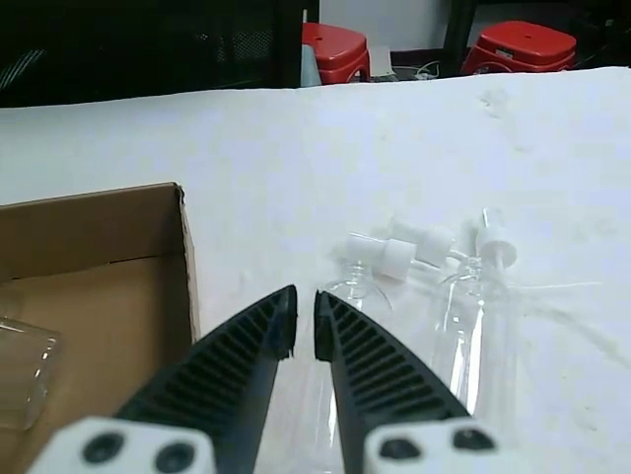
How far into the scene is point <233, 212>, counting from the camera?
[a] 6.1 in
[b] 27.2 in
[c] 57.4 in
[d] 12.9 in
d
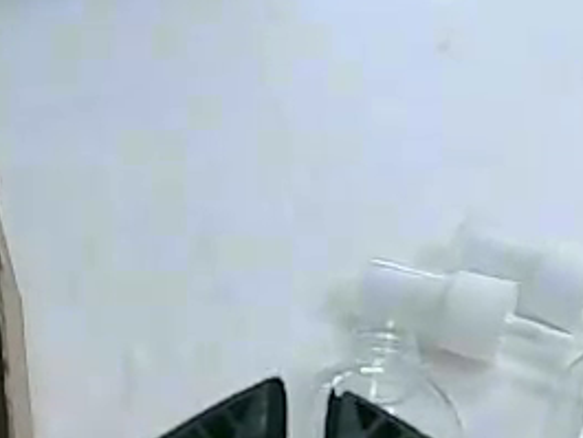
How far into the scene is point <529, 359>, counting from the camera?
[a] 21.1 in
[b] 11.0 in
b
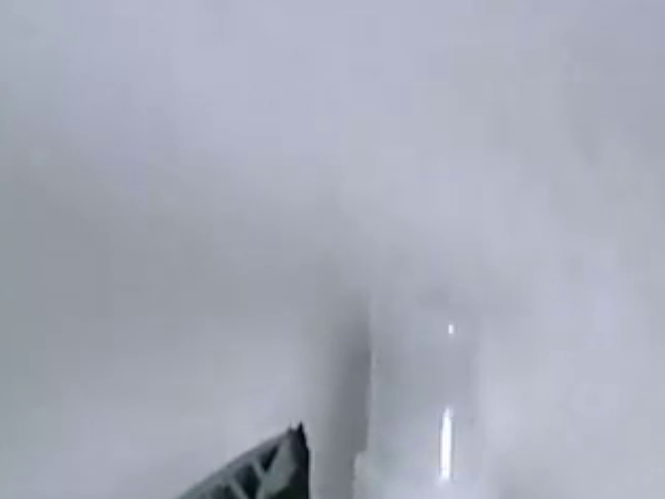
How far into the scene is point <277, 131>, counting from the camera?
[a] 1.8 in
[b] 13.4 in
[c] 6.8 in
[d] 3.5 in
c
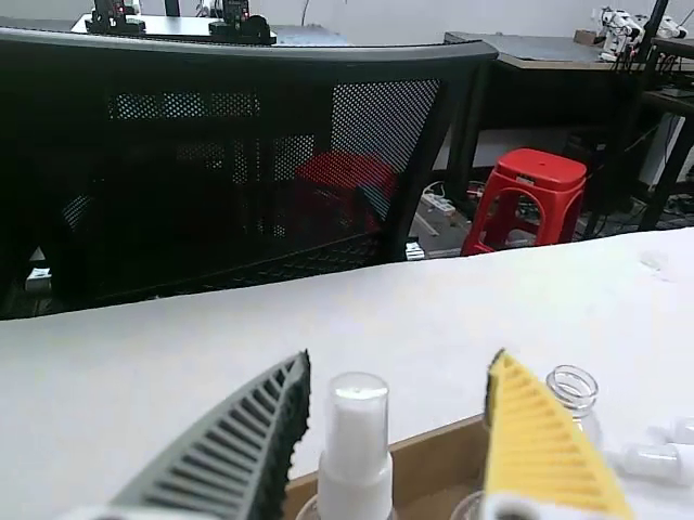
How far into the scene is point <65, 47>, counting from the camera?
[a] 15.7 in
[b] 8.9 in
a
